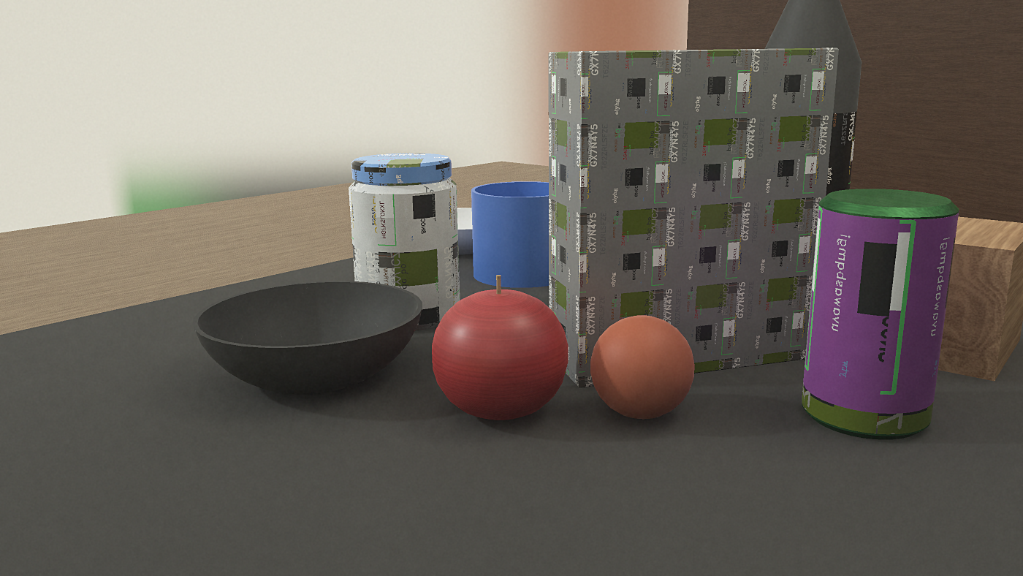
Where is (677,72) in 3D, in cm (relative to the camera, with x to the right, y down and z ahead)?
(9.4, -12.1, 47.1)

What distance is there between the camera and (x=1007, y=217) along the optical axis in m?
4.01

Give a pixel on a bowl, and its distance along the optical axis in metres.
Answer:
[309, 325], 0.576 metres

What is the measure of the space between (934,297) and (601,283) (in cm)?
17.6

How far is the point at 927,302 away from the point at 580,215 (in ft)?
0.61

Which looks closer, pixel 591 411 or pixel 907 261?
pixel 907 261

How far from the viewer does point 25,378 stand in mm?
535

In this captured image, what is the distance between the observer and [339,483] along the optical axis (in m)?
0.40

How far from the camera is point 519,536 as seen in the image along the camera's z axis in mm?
351

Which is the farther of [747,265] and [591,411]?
[747,265]

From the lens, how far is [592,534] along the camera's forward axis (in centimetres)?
35.2

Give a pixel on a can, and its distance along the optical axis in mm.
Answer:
(877,311), 413 mm

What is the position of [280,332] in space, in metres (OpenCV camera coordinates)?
(-0.156, 0.030, 0.566)

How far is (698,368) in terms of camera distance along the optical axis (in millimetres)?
526

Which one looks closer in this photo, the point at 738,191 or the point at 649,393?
the point at 649,393

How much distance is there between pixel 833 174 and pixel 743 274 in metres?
0.17

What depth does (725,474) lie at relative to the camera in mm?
401

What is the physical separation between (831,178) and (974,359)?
178 mm

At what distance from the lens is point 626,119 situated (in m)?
0.47
